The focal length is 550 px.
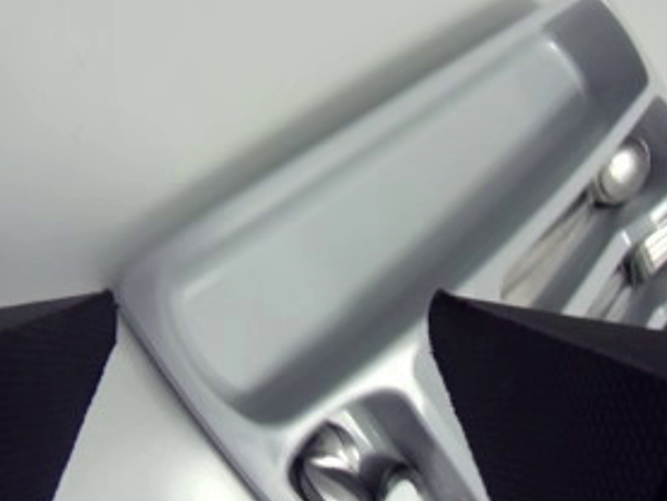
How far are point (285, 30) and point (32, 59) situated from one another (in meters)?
0.13

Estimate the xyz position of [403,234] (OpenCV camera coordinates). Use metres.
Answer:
(0.035, -0.007, 0.276)

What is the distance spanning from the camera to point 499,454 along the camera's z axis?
0.09 m

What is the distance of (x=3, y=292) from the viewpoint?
0.19 metres

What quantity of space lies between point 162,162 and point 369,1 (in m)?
0.16

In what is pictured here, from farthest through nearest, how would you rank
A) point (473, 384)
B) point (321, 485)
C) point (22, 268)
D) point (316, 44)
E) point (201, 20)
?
point (316, 44)
point (201, 20)
point (321, 485)
point (22, 268)
point (473, 384)

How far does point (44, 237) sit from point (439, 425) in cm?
18.0

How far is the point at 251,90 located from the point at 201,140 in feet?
0.13

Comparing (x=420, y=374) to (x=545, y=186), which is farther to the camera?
(x=545, y=186)

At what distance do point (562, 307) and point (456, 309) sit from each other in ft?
0.71

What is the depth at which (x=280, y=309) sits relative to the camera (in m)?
0.24

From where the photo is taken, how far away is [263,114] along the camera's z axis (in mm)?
256

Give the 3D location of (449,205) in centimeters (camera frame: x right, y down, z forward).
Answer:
(6.3, -2.3, 29.2)

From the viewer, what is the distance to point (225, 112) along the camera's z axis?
0.813 feet

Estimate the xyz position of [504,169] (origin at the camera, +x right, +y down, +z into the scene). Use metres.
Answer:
(0.103, -0.046, 0.315)

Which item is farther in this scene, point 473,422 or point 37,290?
point 37,290

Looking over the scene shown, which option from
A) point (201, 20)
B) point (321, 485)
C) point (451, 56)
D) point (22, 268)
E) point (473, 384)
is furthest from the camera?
point (451, 56)

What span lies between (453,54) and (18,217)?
262mm

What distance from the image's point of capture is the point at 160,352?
0.19m

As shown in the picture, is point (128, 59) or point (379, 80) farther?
point (379, 80)

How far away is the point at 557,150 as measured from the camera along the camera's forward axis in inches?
12.87

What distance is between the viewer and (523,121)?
1.090ft

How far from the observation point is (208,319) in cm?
22.6
